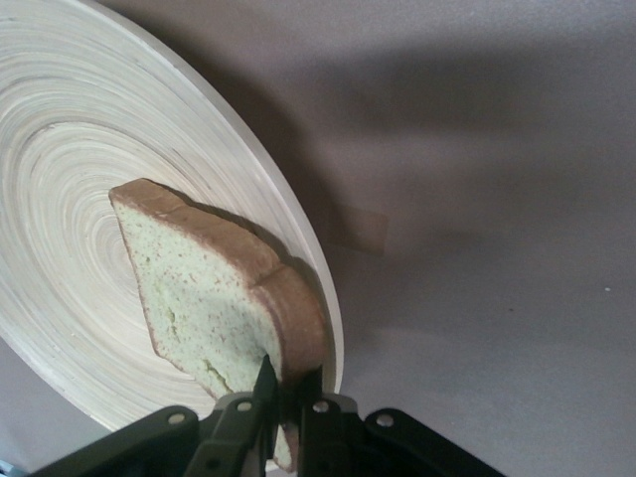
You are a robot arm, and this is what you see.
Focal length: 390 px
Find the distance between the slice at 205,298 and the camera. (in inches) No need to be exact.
6 in
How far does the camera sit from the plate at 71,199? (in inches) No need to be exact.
9 in
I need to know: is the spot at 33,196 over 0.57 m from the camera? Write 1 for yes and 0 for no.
0
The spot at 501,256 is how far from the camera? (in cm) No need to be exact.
17 cm
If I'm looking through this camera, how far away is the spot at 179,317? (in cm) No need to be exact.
18 cm
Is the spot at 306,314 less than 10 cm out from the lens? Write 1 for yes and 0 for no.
0
